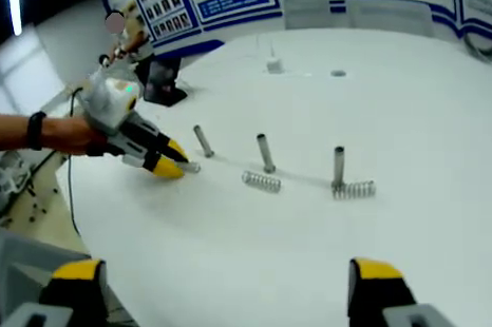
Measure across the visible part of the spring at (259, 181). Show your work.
True size ≈ 5.4 cm
Edge pixels: (241, 176), (280, 187)
Size in the image = √((280 - 241)² + (187 - 176)²) = 41 px
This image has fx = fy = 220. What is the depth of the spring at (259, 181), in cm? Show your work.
Depth = focal length · true size / size in the image = 220 · 5.4 / 41 = 29.0 cm
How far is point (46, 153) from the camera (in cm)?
331.3
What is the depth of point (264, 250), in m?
0.215
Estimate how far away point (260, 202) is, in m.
0.265
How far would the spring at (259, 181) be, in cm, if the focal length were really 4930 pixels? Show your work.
Depth = focal length · true size / size in the image = 4930 · 5.4 / 41 = 649.3 cm
